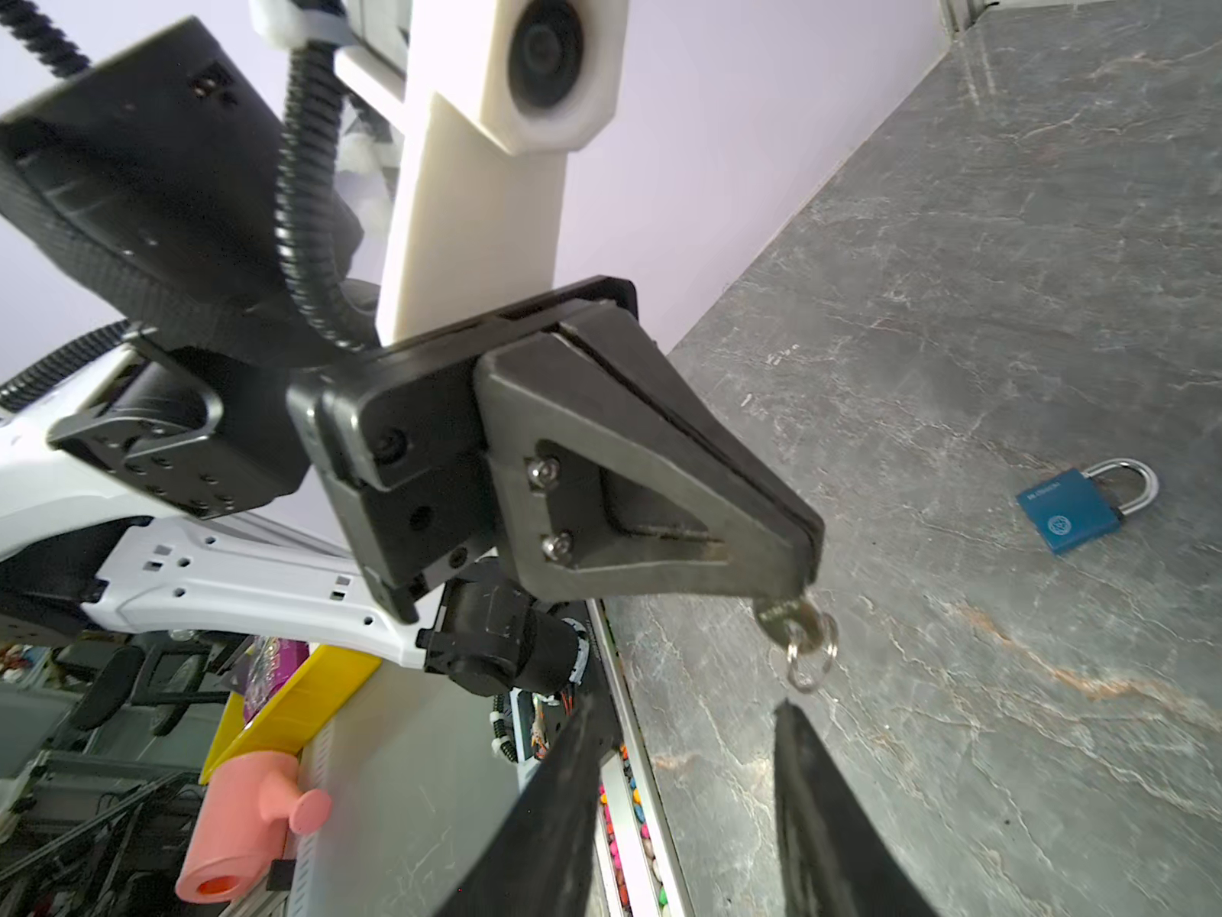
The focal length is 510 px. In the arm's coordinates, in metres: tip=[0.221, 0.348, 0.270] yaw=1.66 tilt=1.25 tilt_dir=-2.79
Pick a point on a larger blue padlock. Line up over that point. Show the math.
Larger blue padlock: pixel (1074, 513)
Spot straight below the gripper: (995, 834)
Error right in the image ~ 0.091 m
Error up in the image ~ 0.131 m
Image right, in the arm's axes = (cos(yaw), sin(yaw)) = (cos(1.66), sin(1.66)) = (-0.089, 0.996)
Image up, in the arm's axes = (-sin(yaw), cos(yaw)) = (-0.996, -0.089)
Move = error right * image right + error up * image up = 0.091 * (-0.089, 0.996) + 0.131 * (-0.996, -0.089) = (-0.139, 0.079) m
Target = tip + move = (0.221, 0.348) + (-0.139, 0.079) = (0.082, 0.427) m
Length of the move = sqrt((-0.139)**2 + 0.079**2) = 0.160 m
Lined up before moving (within 0.02 m)? 0.160 >= 0.02, so no
